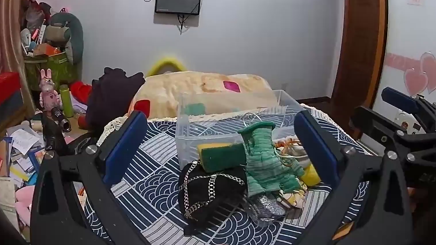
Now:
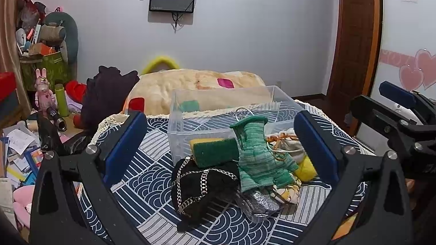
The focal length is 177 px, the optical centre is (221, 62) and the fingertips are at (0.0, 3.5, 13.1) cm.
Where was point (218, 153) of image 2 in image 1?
[226, 158]
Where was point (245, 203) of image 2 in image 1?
[251, 207]
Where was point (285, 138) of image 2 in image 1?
[292, 144]
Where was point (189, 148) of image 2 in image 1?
[196, 152]
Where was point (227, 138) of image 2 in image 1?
[234, 143]
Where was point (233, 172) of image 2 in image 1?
[241, 178]
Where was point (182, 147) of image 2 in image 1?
[189, 151]
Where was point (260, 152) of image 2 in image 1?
[267, 158]
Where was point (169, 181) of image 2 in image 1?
[176, 185]
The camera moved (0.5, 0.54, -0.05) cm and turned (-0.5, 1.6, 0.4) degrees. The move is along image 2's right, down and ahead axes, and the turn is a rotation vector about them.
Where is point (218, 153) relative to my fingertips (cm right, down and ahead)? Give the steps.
Match in image 1: (226, 158)
Lens distortion: too large to triangulate
Estimated depth ≈ 22.1 cm
Right of the camera ≈ -0.4 cm
Down from the camera ≈ 12.5 cm
Offset = (right, down, depth) - fingertips = (-0.4, 12.5, 22.1) - (0.0, 3.5, 13.1) = (-0.4, 9.0, 9.0) cm
Would the fingertips close on that exact spot? no
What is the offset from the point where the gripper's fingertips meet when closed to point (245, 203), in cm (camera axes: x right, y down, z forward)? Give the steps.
Match in image 1: (251, 207)
Lens distortion: too large to triangulate
Estimated depth ≈ 17.2 cm
Right of the camera ≈ 3.1 cm
Down from the camera ≈ 18.1 cm
Offset = (right, down, depth) - fingertips = (3.1, 18.1, 17.2) - (0.0, 3.5, 13.1) = (3.1, 14.6, 4.1) cm
Would the fingertips close on that exact spot? no
